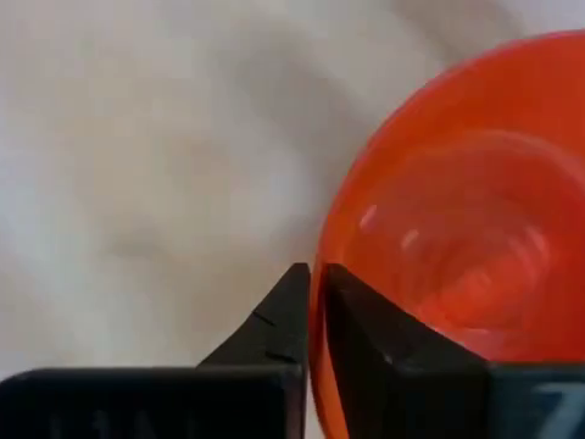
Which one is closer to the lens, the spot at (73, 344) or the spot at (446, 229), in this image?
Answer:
spot at (446, 229)
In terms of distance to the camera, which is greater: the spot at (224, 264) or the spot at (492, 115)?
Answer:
spot at (224, 264)
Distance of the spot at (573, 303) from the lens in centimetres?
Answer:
13.1
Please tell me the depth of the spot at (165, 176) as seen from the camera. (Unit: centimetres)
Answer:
14.5
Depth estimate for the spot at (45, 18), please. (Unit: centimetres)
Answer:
14.4
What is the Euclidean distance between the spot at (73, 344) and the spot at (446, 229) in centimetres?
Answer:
14.6
